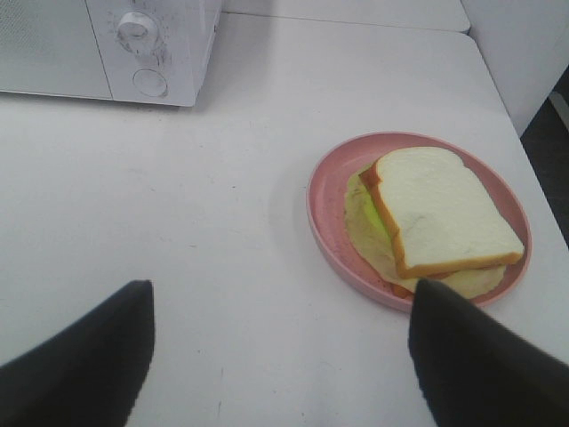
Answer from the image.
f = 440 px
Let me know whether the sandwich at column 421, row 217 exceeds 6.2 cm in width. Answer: Yes.
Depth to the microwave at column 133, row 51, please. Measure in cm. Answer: Roughly 43.9 cm.
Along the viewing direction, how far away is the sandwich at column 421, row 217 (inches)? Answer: Approximately 15.2 in.
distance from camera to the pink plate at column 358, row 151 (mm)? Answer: Approximately 479 mm.
